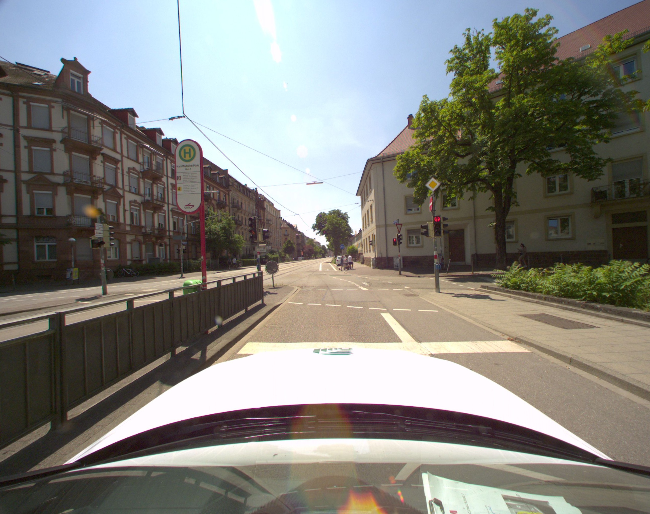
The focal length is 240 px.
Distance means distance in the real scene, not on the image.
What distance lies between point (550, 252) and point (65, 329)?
969 inches

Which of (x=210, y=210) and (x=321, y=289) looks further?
(x=210, y=210)

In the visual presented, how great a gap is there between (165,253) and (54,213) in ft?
38.6

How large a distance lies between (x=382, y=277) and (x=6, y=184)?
3034cm

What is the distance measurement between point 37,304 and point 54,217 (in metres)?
16.9

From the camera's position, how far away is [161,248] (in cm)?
3118

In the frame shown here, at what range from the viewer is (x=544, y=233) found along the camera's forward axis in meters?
17.3

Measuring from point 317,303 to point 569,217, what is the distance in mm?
19299

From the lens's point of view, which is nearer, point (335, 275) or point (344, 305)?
point (344, 305)

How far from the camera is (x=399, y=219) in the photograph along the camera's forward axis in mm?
22475

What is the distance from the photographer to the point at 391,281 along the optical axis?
13999 mm

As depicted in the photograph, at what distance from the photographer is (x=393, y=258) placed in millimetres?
22409

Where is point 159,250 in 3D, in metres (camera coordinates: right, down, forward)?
(-21.57, -0.60, 30.77)

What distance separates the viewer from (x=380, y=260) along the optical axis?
23.1 m

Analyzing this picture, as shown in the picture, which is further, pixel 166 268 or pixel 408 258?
pixel 166 268

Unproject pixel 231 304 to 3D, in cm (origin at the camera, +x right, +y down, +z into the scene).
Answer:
(-223, 109, 553)

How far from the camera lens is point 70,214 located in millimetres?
21047

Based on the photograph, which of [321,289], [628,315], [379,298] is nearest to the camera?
[628,315]

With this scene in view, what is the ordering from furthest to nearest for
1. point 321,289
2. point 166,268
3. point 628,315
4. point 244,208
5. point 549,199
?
1. point 244,208
2. point 166,268
3. point 549,199
4. point 321,289
5. point 628,315

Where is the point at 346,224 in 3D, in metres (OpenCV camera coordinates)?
(4.61, -8.13, 64.47)

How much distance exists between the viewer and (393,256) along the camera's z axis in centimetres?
2252

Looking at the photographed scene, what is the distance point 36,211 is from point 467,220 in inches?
1408

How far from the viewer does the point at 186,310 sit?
3.89m
